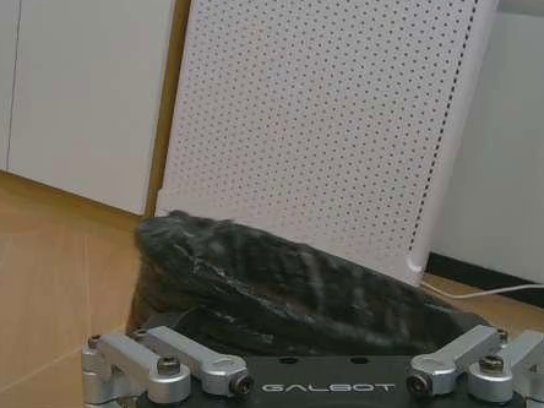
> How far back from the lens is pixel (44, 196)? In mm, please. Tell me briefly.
In this image, the depth of pixel (44, 196) is roughly 1174 millimetres.
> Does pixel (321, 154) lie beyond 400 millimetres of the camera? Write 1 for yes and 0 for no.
1
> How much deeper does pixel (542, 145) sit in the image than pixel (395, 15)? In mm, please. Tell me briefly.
The distance from the camera to pixel (542, 145) exceeds that to pixel (395, 15) by 356 millimetres.
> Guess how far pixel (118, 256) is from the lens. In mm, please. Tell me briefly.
The z-distance from the camera to pixel (118, 256) is 1001 millimetres.
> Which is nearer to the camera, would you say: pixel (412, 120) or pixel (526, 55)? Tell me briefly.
Comparing how far pixel (412, 120) and pixel (526, 55) are from the camera, the nearer is pixel (412, 120).
